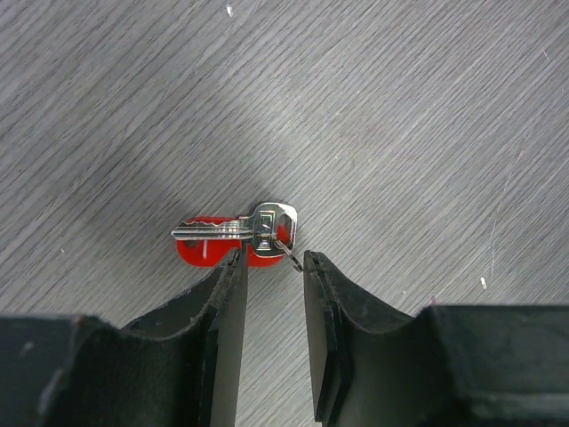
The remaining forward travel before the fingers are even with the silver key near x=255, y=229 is 1.1 cm.
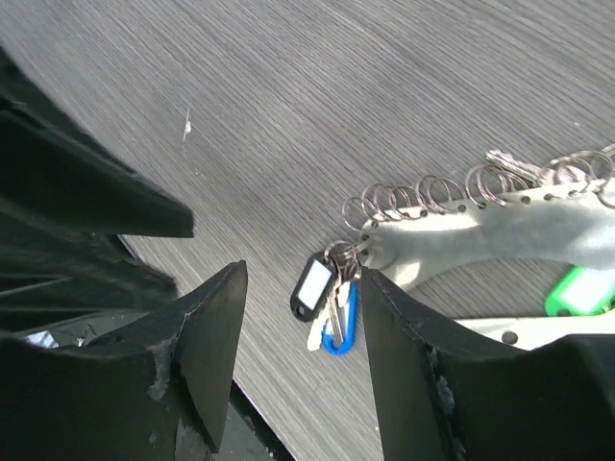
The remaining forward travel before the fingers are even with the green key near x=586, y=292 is 1.2 cm.
